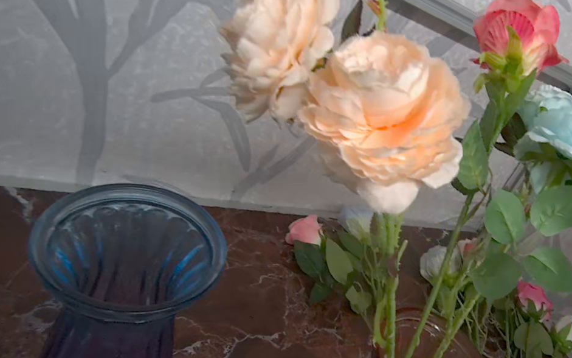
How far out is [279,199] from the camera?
0.740 metres

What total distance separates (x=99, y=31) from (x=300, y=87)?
439 mm

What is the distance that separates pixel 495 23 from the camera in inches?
12.61

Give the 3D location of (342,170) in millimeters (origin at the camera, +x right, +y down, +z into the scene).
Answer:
(26, -3, 179)

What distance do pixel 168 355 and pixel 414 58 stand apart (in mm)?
270

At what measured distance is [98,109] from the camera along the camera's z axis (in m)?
0.592

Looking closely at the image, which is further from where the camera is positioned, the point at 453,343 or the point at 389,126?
the point at 453,343

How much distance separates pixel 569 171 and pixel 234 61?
0.792 feet

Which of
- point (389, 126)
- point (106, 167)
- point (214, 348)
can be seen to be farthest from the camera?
point (106, 167)

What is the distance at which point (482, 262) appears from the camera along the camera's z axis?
0.922ft

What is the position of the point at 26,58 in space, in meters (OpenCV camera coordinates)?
(-0.280, -0.128, 0.540)

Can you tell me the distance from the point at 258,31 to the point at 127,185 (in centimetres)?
17.9

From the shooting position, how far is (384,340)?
0.844 ft

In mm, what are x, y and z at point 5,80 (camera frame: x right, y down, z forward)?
(-305, -106, 550)

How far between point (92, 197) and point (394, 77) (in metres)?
0.215

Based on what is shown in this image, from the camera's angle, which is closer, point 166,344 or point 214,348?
point 166,344

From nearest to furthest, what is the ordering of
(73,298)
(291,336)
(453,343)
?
1. (73,298)
2. (453,343)
3. (291,336)

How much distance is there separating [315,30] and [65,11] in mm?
445

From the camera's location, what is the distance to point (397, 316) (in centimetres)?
29.6

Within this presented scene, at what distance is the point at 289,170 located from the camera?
28.16 inches

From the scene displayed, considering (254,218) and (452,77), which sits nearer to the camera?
(452,77)

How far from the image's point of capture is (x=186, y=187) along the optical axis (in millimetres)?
690

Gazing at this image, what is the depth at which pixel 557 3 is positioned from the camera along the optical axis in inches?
24.73
